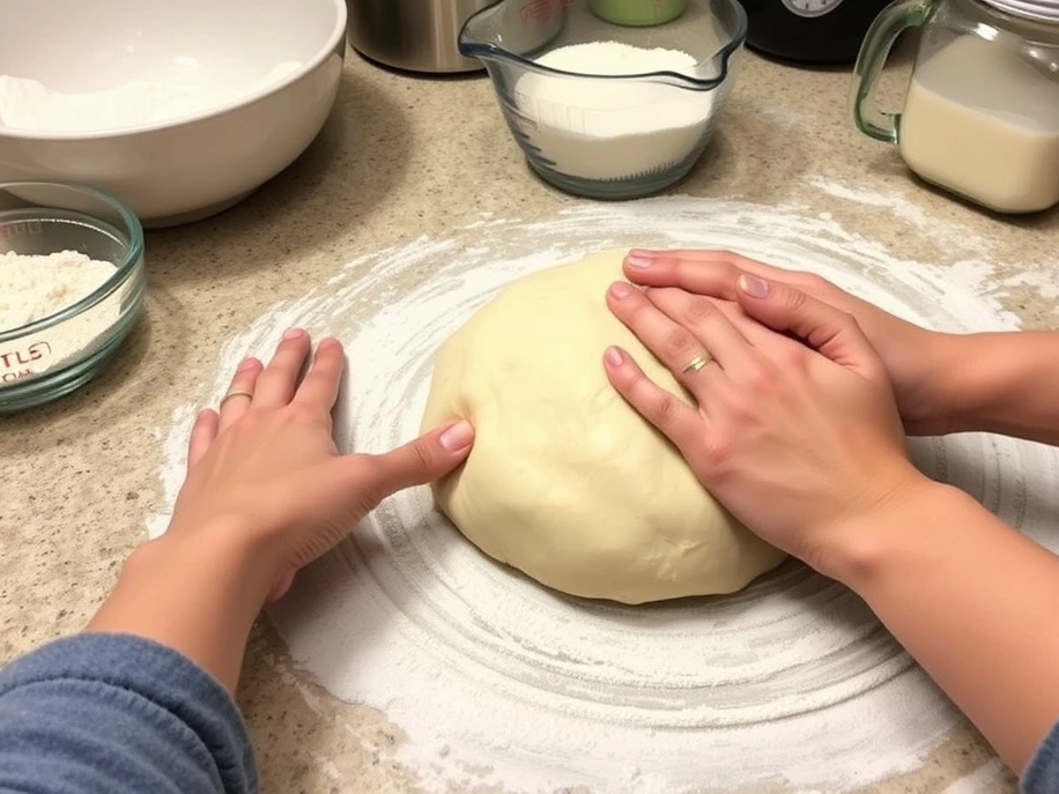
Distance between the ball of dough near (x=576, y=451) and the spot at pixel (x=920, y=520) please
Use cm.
18.5 cm

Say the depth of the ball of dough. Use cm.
71.6 cm

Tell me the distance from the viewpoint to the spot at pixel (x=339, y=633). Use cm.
70.8 cm

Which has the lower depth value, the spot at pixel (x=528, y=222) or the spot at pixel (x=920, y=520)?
The spot at pixel (x=920, y=520)

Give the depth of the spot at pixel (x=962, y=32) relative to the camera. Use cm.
92.3 cm

